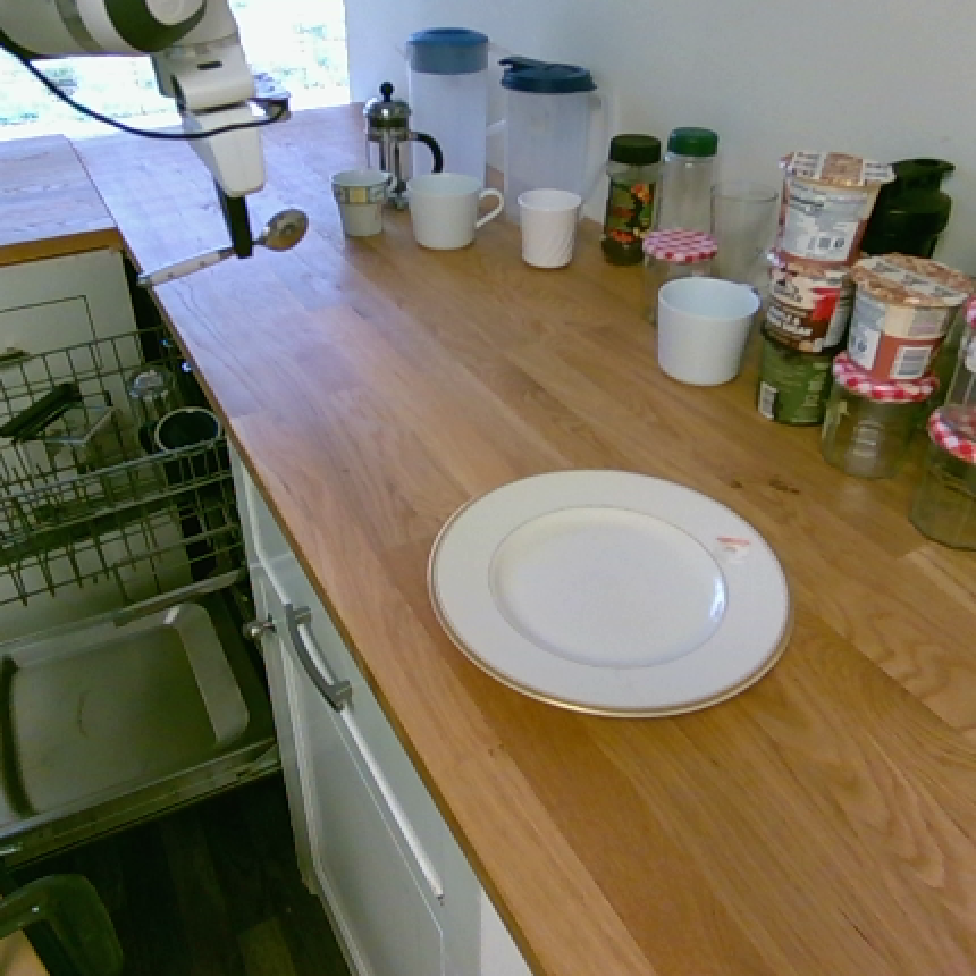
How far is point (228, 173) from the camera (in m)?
0.79
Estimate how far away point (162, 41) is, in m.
0.71
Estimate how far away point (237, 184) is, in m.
0.79
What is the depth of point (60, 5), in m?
0.68
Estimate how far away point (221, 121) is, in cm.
76.9
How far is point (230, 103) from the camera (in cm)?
76.8
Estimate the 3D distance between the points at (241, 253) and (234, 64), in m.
0.20
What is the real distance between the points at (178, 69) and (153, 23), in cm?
8.7
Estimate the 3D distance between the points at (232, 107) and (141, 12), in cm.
11.5
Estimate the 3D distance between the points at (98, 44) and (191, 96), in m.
0.08
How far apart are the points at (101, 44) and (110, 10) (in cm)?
3.8
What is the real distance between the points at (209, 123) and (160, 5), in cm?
10.3
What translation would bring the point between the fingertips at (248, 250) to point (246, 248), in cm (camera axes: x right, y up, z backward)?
0.0, 0.0, 1.1
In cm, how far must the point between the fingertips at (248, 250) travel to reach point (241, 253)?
1.2
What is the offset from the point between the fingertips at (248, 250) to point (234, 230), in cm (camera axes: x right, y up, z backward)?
-0.6, 1.5, 3.1
